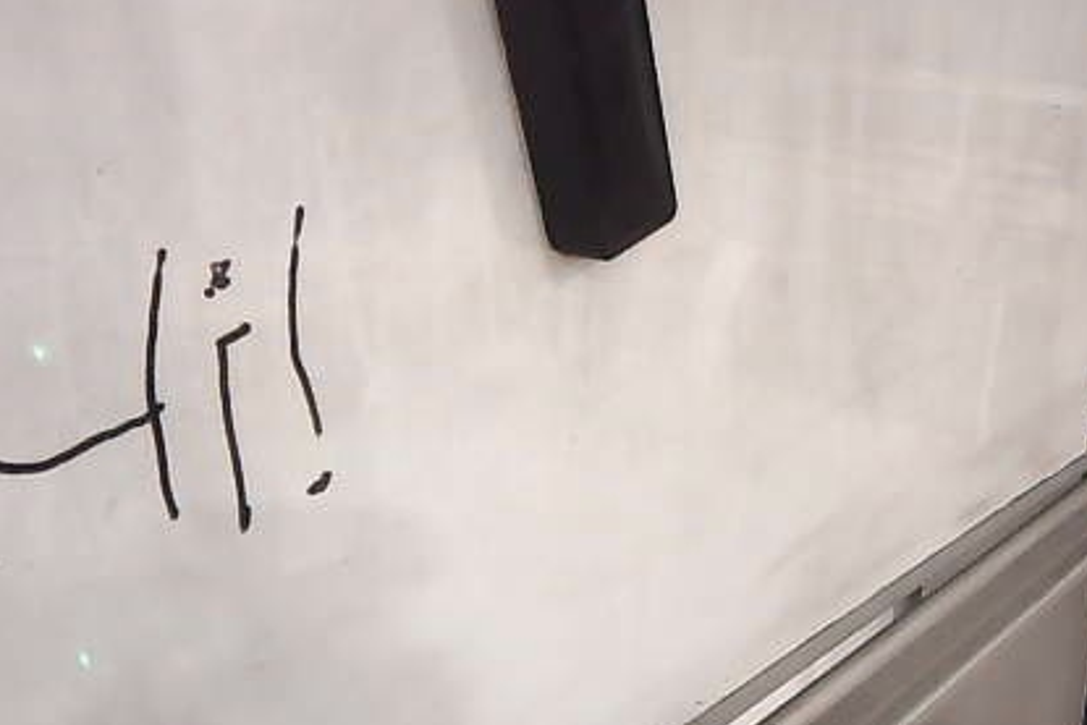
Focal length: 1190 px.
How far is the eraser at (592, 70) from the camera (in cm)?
42.7
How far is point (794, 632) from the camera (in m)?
0.72
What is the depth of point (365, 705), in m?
0.45
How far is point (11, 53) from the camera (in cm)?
29.0
